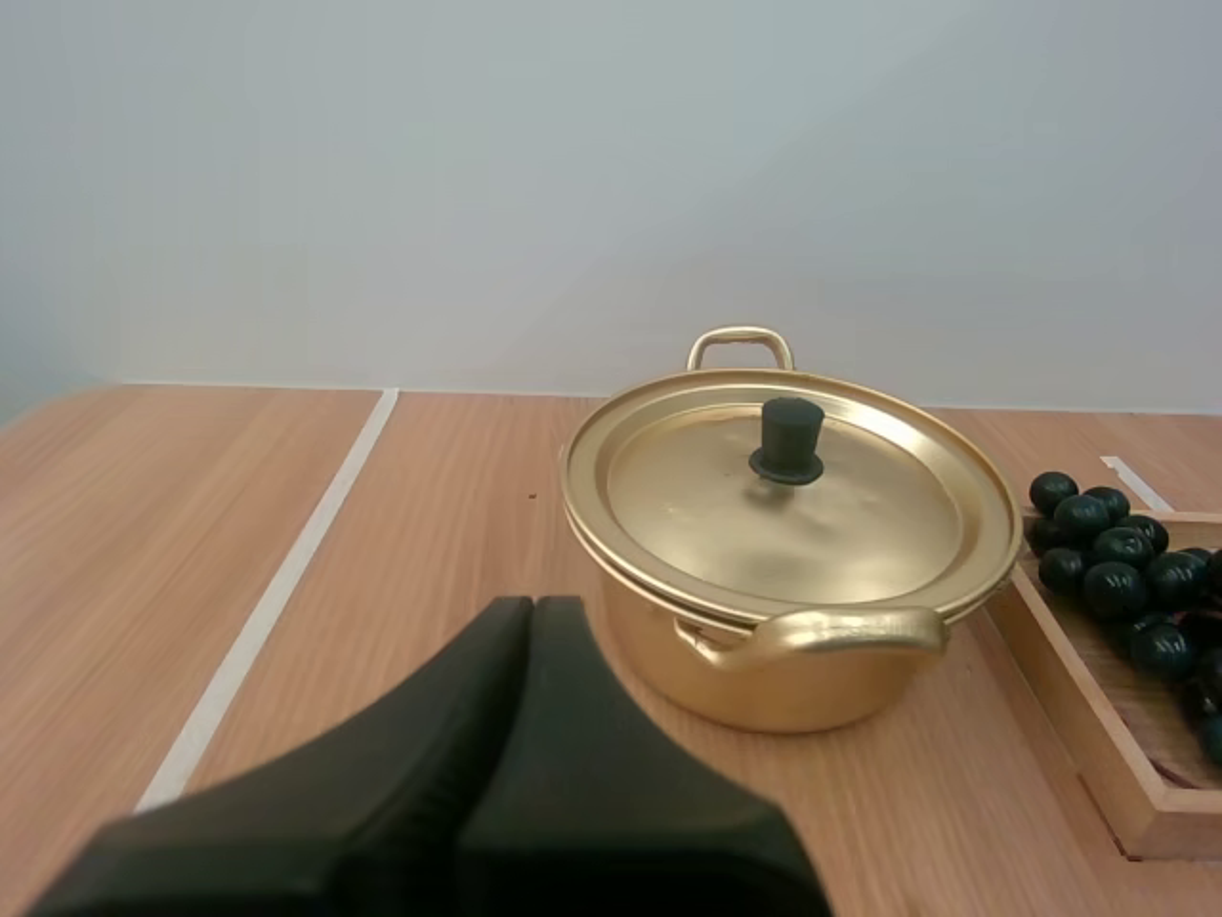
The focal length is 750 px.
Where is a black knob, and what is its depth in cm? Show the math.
Position in the image: (787, 459)
Endpoints: (785, 484), (789, 398)
Size in the image = √((789 - 785)² + (484 - 398)²) = 86 px
Actual size ≈ 3.2 cm
Depth = focal length · actual size / size in the image = 750 · 3.2 / 86 = 27.9 cm
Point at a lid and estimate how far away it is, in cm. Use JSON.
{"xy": [753, 507], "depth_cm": 26.5}
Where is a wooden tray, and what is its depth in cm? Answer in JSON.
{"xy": [1152, 782], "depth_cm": 23.0}
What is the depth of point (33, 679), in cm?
28.1
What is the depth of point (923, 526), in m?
0.27
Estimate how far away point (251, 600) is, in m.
0.32
